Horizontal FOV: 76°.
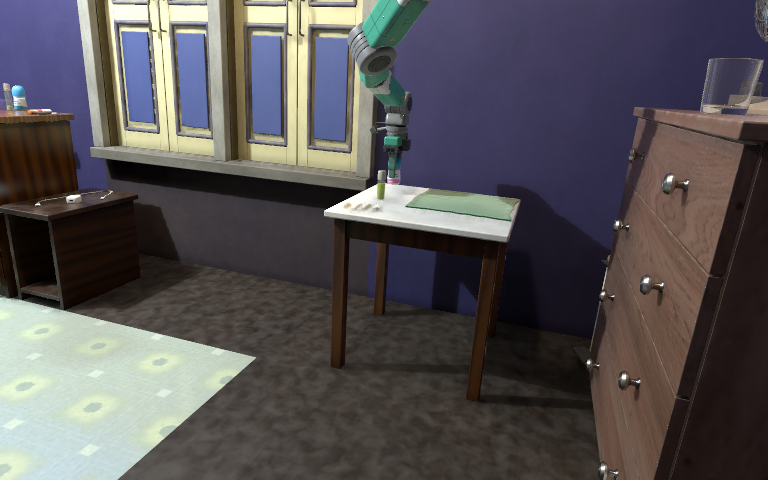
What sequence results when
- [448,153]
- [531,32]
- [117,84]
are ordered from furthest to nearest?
1. [117,84]
2. [448,153]
3. [531,32]

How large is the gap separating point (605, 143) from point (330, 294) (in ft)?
3.841

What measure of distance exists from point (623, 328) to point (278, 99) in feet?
4.950

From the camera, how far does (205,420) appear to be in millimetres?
1252

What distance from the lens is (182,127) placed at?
2.161 m

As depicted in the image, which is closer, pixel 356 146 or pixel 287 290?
pixel 356 146

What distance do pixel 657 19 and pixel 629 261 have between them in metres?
0.845

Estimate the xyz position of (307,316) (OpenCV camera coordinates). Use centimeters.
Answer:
(-28.5, 28.5, 183.9)

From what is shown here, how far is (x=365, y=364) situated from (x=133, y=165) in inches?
58.22

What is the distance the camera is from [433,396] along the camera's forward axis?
4.609 ft

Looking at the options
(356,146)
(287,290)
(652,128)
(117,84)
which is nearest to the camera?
(652,128)

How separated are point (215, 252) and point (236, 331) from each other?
0.640m

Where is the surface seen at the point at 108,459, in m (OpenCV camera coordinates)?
(-0.618, 0.493, 1.107)

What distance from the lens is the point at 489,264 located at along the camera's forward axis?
127.2 centimetres

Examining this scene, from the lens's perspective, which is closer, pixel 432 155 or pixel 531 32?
pixel 531 32

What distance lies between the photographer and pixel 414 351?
1639mm

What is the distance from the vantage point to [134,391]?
1348mm

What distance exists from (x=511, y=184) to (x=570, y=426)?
81.3 centimetres

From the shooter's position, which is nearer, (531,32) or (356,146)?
(531,32)

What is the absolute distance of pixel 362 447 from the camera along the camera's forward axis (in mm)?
1191

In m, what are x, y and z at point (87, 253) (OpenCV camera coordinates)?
(-1.100, 0.050, 1.830)

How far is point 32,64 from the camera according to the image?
2.273 metres

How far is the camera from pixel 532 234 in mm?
1761
